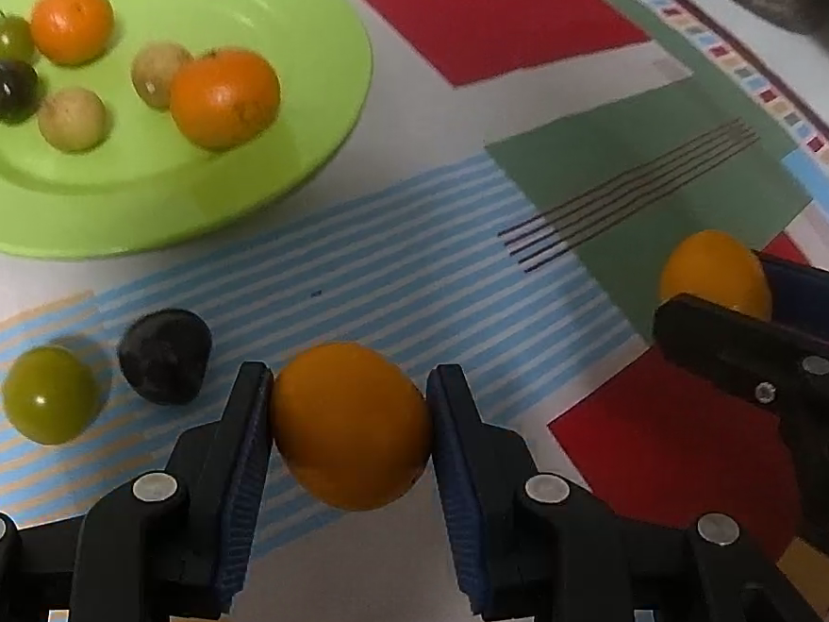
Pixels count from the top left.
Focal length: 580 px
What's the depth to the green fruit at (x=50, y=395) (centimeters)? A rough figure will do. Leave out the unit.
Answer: 14
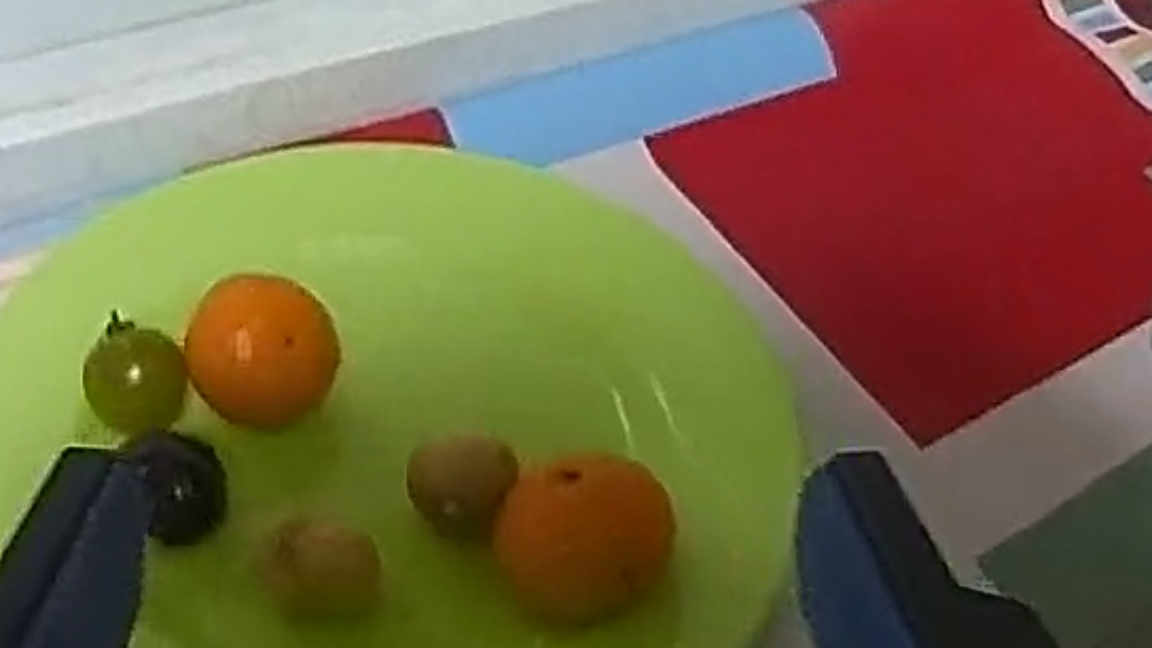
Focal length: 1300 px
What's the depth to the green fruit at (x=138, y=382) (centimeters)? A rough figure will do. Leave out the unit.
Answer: 32
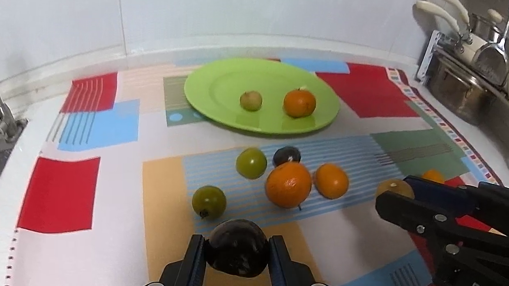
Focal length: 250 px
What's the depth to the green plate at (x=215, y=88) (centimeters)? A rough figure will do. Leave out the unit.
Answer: 35
